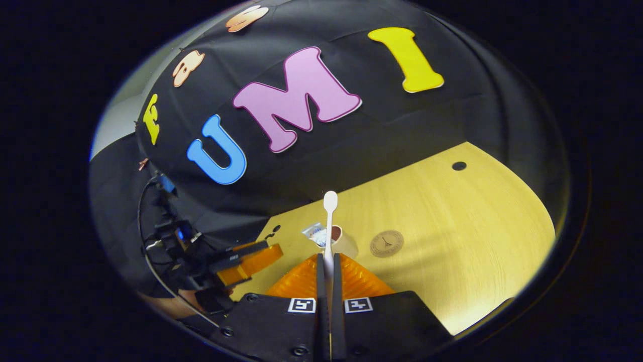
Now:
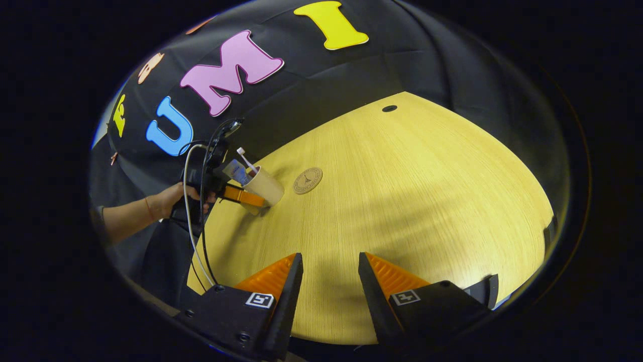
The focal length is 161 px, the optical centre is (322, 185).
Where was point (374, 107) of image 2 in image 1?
[442, 161]
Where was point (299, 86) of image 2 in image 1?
[373, 132]
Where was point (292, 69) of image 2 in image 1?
[367, 109]
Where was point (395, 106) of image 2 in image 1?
[464, 164]
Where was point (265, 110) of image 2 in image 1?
[333, 153]
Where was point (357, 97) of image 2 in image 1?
[426, 147]
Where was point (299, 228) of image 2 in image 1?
hidden
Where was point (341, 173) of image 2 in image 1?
[424, 242]
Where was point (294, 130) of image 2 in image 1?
[359, 177]
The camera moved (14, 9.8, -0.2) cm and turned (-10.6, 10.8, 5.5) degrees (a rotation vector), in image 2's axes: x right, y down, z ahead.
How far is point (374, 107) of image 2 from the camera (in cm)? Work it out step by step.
Match in image 1: (442, 161)
Lens distortion: too large to triangulate
Estimated depth ≈ 50.7 cm
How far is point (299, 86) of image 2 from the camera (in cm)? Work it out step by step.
Match in image 1: (373, 132)
Lens distortion: too large to triangulate
Estimated depth ≈ 47.8 cm
